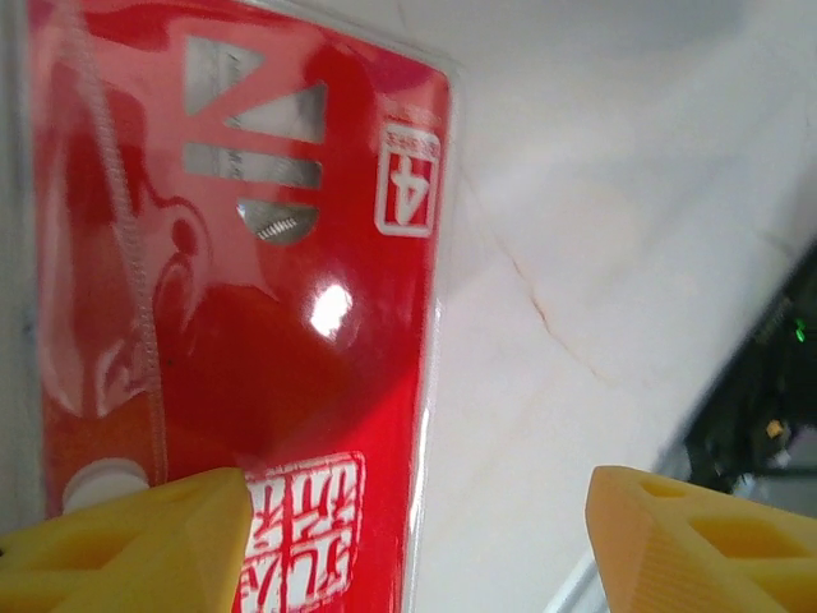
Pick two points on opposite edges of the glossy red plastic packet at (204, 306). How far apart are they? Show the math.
True span ≈ 7.7 cm
Edge pixels: (40, 306), (428, 306)
Apparent span = 428 - 40 = 388 px
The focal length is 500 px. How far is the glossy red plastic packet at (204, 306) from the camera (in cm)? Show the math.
Depth = focal length · true span / apparent span = 500 · 7.7 / 388 = 9.9 cm
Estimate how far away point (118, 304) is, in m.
0.08
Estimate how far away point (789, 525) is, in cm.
6.7
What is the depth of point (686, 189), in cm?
19.7
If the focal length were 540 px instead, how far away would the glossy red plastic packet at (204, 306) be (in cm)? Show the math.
Depth = focal length · true span / apparent span = 540 · 7.7 / 388 = 10.7 cm
